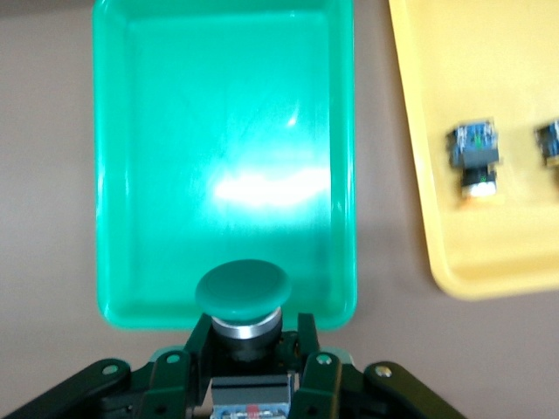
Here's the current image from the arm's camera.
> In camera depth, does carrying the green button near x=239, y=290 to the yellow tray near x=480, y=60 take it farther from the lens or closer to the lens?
farther
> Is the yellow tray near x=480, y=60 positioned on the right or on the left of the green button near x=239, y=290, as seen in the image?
right
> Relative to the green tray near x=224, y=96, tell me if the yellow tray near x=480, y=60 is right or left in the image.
right
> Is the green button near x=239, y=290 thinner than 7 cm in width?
yes
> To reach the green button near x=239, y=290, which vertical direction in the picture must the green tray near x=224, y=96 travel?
down
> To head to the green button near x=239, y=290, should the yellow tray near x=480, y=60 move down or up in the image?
down
